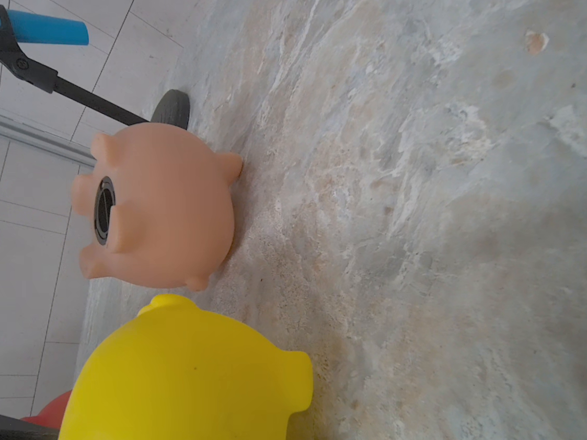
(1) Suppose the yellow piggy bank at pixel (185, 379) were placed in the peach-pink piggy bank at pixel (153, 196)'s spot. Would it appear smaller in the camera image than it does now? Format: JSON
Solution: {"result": "yes"}
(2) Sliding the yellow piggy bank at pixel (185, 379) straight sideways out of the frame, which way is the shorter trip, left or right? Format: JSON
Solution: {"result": "left"}
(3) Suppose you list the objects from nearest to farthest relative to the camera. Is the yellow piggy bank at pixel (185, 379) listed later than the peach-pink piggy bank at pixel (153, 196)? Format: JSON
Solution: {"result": "no"}
